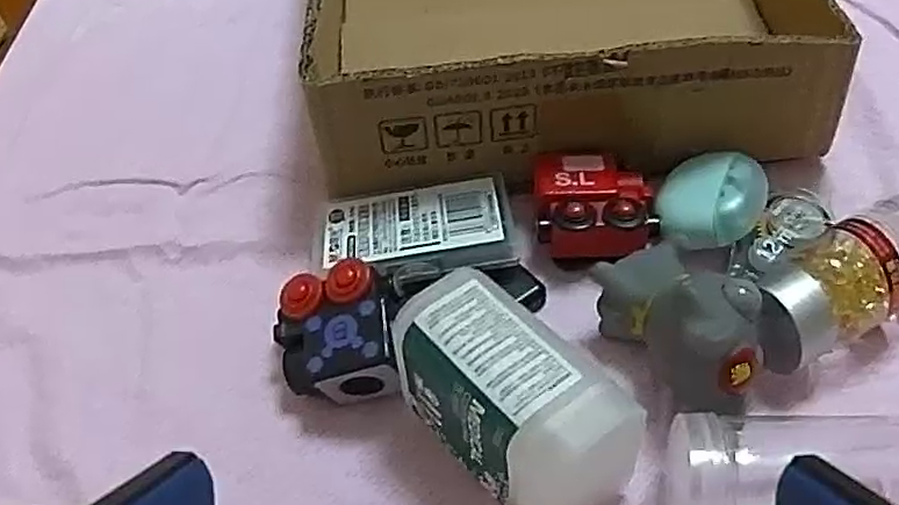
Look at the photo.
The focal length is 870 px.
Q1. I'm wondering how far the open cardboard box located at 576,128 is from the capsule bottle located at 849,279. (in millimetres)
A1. ~135 millimetres

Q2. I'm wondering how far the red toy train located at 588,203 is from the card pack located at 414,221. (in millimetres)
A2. ~74 millimetres

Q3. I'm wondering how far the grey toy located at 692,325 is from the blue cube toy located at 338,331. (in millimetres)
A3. ~128 millimetres

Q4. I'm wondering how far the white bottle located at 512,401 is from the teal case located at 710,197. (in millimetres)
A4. ~151 millimetres

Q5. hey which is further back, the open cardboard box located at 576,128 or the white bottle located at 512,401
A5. the open cardboard box

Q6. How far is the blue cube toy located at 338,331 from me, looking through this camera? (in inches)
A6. ~12.4 inches

